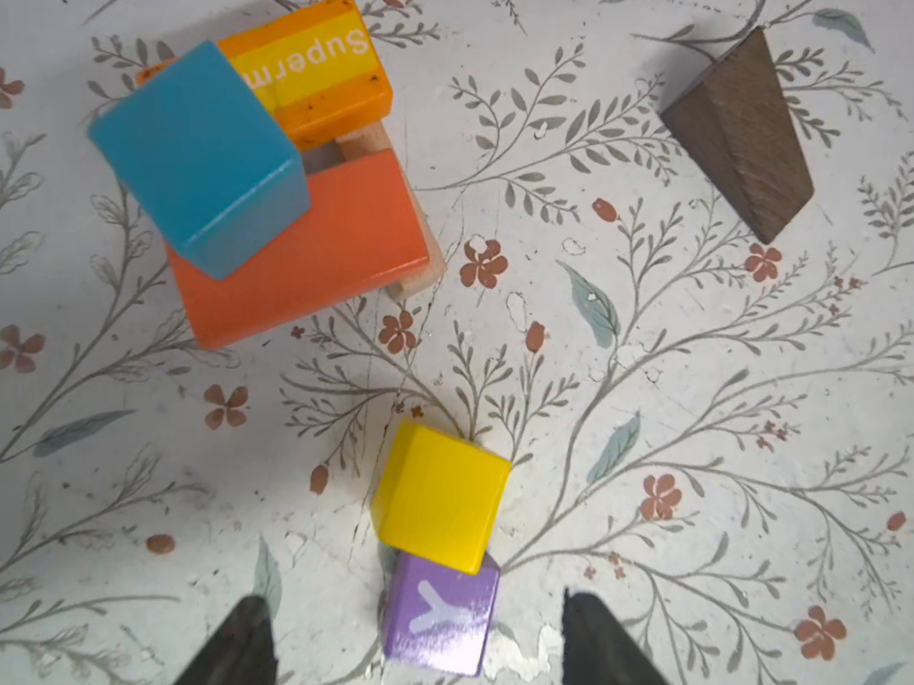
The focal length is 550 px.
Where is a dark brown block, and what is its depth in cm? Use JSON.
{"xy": [726, 118], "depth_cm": 18.2}
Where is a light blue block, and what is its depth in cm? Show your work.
Location: (193, 146)
Edge pixels: (145, 211), (269, 115)
Size in the image = √((269 − 145)² + (211 − 115)²) = 157 px
True size ≈ 2.9 cm
Distance = focal length × true size / size in the image = 550 × 2.9 / 157 = 10.2 cm
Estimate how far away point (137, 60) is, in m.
0.179
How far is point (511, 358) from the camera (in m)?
0.187
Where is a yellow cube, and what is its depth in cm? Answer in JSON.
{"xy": [440, 492], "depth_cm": 15.0}
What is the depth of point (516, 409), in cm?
18.6
